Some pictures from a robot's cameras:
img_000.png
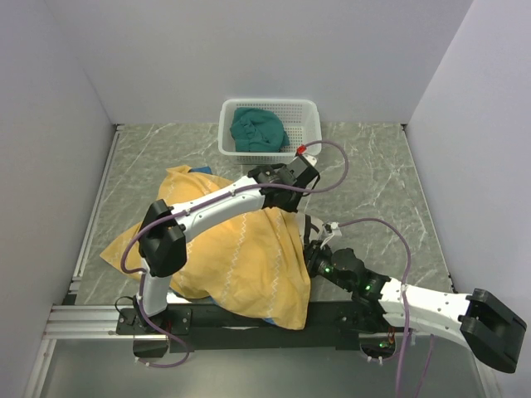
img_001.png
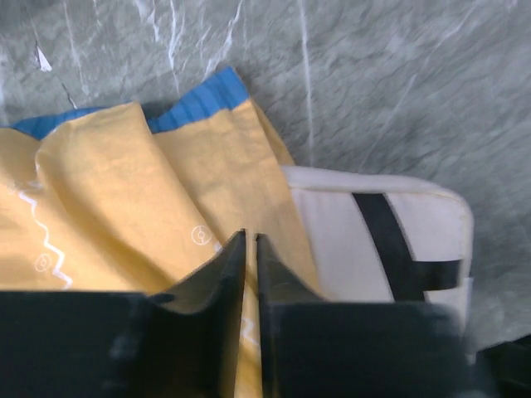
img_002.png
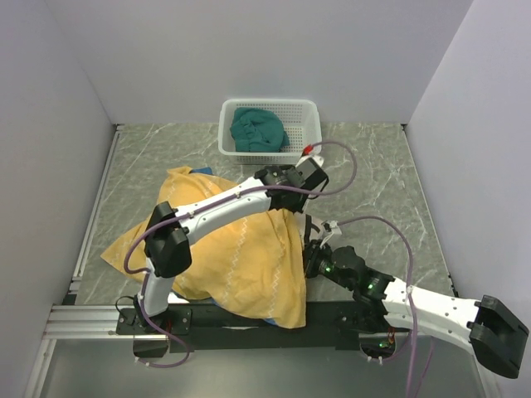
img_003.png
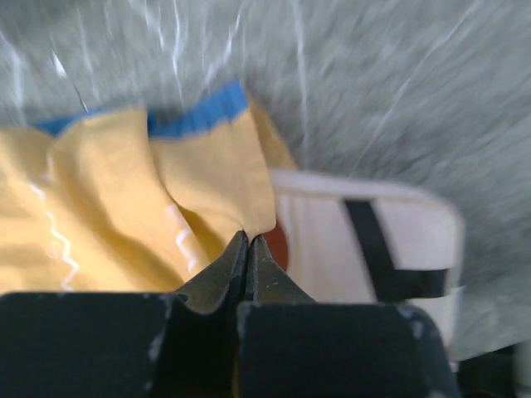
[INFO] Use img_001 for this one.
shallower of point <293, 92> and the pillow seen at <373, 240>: The pillow seen at <373, 240>
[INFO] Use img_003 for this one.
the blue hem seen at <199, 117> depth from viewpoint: 26.2 centimeters
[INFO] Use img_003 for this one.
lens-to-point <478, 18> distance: 24.9 centimeters
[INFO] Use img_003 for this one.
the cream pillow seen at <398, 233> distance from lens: 22.5 centimeters
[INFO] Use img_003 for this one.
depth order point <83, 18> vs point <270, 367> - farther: Point <83, 18>
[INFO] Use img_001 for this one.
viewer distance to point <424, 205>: 17.4 centimeters
